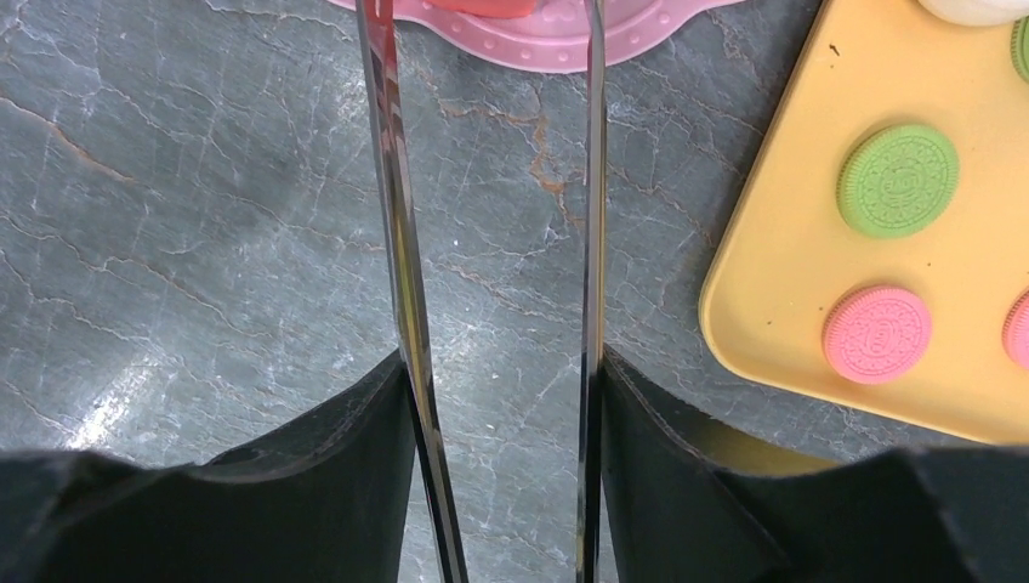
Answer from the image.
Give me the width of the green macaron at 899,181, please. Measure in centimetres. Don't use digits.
five centimetres
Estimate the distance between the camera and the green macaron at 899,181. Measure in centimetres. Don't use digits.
twenty centimetres
